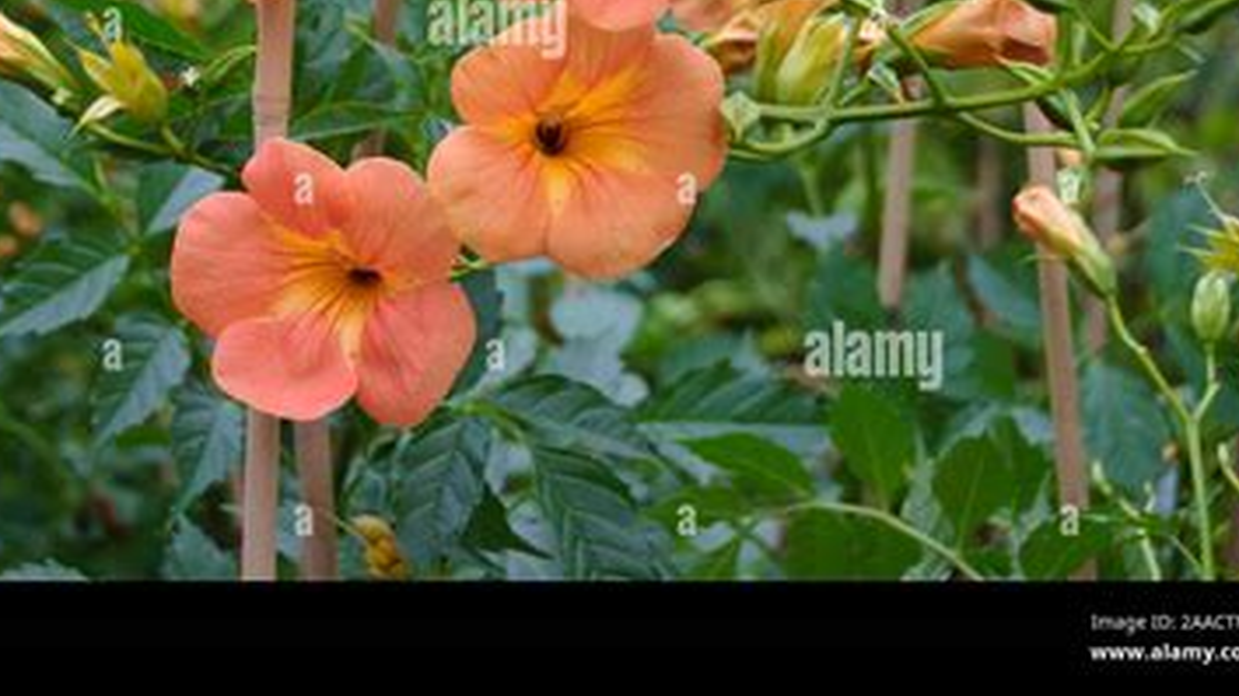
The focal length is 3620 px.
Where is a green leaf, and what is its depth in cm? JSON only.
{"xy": [5, 124], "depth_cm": 102.0}
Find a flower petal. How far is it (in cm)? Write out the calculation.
Location: (414, 351)
Edge pixels: (379, 421), (449, 285)
Size in pixels = √((449 − 379)² + (421 − 285)²) = 153 px
Actual size ≈ 3.6 cm
Distance = focal length × actual size ÷ size in pixels = 3620 × 3.6 ÷ 153 = 85.2 cm
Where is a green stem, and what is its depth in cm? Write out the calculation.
Location: (1184, 428)
Edge pixels: (1118, 299), (1216, 578)
Size in pixels = √((1216 − 1118)² + (578 − 299)²) = 296 px
Actual size ≈ 7.6 cm
Distance = focal length × actual size ÷ size in pixels = 3620 × 7.6 ÷ 296 = 92.9 cm
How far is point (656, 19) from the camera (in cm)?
84.5
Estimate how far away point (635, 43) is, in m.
0.84
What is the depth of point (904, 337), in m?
1.06
